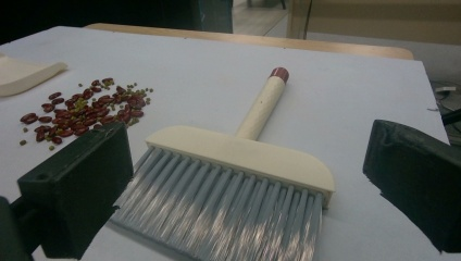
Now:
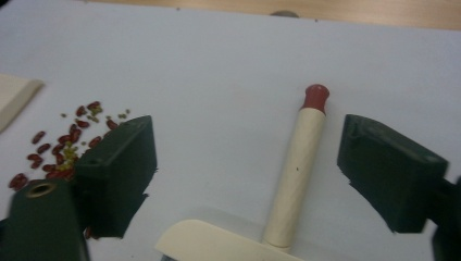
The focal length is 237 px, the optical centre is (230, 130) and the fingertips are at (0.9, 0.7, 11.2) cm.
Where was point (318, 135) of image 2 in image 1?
[278, 90]
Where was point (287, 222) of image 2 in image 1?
[250, 127]
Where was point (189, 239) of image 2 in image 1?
[175, 134]
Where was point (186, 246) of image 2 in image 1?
[171, 137]
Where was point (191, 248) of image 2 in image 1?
[175, 138]
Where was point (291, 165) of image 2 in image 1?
[257, 101]
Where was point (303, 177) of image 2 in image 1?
[266, 107]
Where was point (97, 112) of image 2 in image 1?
[109, 84]
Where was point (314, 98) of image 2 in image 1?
[278, 72]
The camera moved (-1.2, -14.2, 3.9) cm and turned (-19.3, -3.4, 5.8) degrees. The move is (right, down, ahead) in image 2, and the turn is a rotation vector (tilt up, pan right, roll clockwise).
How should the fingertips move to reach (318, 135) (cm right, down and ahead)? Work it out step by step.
In image 1: (278, 90)
Lens distortion: small
Corrected for the turn = (278, 90) rotated by (19.3, 3.4, -5.8) degrees = (291, -8)
Parallax in y = -8 - 135 = -143 px
Pixels from centre = -8 - 130 = -138 px
Depth = (focal length × move down - pixels from centre × move ahead) / parallax = (237 × (-14.2) - (-138) × 3.9) / (-143) = (-3365.4 - (-538.2)) / (-143) = -2827.2 / (-143) = 19.8 cm
Right of the camera = (x - centre x) × depth / focal length = (318 - 230) × 19.8 / 237 = 7.4 cm
Down from the camera = (y - centre y) × depth / focal length = (135 - 130) × 19.8 / 237 = 0.4 cm
Offset = (right, down, depth) - fingertips = (7.4, 0.4, 19.8) - (0.9, 0.7, 11.2) = (6.5, -0.3, 8.6) cm
Would closing now pinch that exact spot? no
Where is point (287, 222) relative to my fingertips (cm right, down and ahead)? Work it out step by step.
In image 1: (250, 127)
Lens distortion: small
Corrected for the turn = (250, 127) rotated by (19.3, 3.4, -5.8) degrees = (261, 40)
Parallax in y = 40 - 222 = -182 px
Pixels from centre = 40 - 130 = -90 px
Depth = (focal length × move down - pixels from centre × move ahead) / parallax = (237 × (-14.2) - (-90) × 3.9) / (-182) = (-3365.4 - (-351)) / (-182) = -3014.4 / (-182) = 16.6 cm
Right of the camera = (x - centre x) × depth / focal length = (287 - 230) × 16.6 / 237 = 4.0 cm
Down from the camera = (y - centre y) × depth / focal length = (222 - 130) × 16.6 / 237 = 6.4 cm
Offset = (right, down, depth) - fingertips = (4.0, 6.4, 16.6) - (0.9, 0.7, 11.2) = (3.1, 5.7, 5.4) cm
Would closing now pinch that exact spot? no
